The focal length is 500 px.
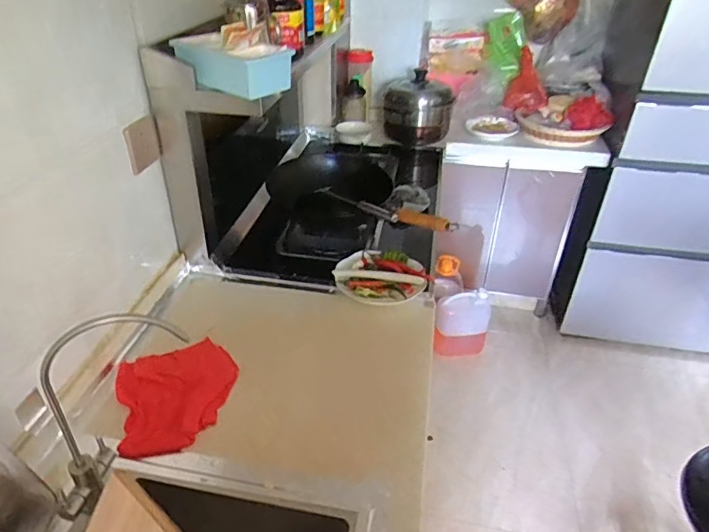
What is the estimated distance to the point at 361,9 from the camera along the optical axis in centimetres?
181.0

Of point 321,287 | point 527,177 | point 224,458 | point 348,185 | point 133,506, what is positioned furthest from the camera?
point 527,177

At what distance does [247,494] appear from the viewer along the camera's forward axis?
0.724m

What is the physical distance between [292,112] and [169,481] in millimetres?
1278

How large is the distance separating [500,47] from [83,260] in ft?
5.728

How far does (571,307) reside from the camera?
2157mm

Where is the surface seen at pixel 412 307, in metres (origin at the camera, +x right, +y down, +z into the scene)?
(0.121, 0.089, 1.078)

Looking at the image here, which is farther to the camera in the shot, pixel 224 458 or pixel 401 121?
pixel 401 121

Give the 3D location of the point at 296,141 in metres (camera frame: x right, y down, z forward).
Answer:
(-0.201, -0.427, 1.722)

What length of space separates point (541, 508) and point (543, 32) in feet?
5.505

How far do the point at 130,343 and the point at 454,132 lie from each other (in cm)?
133.3

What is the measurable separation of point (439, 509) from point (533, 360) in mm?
714

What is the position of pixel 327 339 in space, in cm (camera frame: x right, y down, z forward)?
(-5.5, 14.5, 99.8)

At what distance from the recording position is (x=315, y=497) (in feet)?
2.397

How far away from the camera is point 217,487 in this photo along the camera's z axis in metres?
0.733

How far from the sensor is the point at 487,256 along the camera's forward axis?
89.93 inches

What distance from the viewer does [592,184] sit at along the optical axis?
1663 mm

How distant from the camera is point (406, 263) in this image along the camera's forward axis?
44.74 inches

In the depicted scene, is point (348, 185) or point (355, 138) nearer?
point (348, 185)

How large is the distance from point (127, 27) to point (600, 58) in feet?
5.265

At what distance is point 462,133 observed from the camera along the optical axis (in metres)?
1.810

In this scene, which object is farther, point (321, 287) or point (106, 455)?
point (321, 287)

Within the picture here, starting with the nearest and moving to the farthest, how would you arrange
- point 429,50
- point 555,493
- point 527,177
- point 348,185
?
point 348,185
point 555,493
point 429,50
point 527,177
